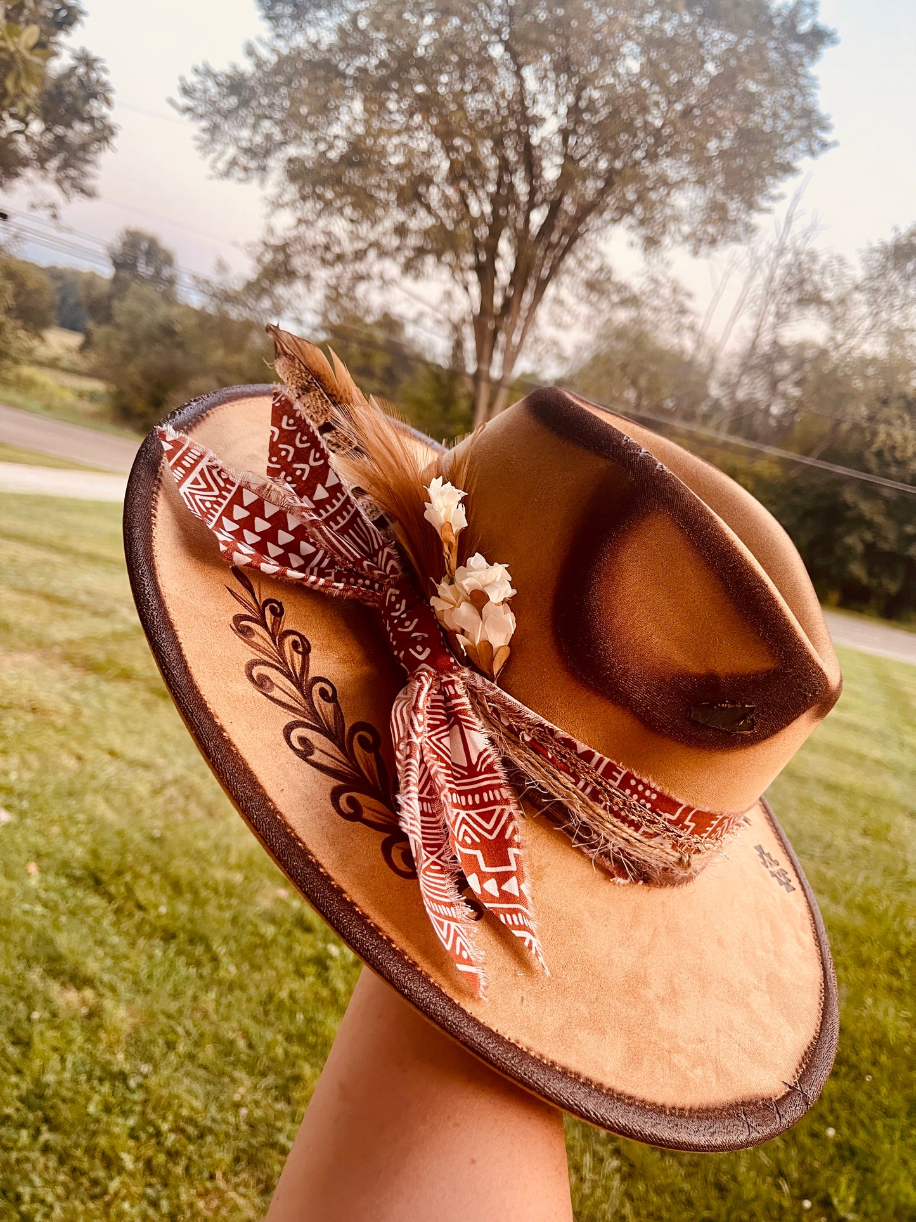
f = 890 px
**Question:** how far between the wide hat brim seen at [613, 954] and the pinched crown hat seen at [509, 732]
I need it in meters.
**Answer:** Estimated: 0.099 meters.

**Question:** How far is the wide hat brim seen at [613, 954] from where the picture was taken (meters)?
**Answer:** I'd say 0.354 meters.

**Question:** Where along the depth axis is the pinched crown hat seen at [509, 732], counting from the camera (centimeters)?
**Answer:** 34.9 centimeters or so.

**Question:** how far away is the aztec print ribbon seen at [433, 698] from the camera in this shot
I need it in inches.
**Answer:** Roughly 13.7 inches.

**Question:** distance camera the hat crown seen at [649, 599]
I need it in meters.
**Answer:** That's 0.337 meters.

